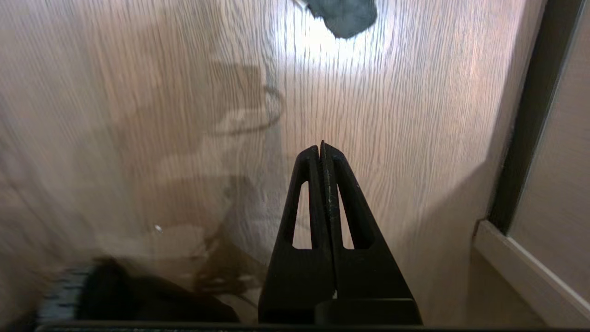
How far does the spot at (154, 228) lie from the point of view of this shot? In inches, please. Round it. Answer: 20 inches
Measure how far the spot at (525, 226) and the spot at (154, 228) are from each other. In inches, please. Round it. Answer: 24 inches
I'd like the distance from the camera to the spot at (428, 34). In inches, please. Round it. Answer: 17 inches
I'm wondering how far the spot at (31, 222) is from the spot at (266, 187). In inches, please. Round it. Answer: 16 inches
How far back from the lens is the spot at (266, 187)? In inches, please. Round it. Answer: 20 inches
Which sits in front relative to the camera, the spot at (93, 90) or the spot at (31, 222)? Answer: The spot at (93, 90)
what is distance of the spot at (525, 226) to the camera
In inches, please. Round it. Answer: 18 inches
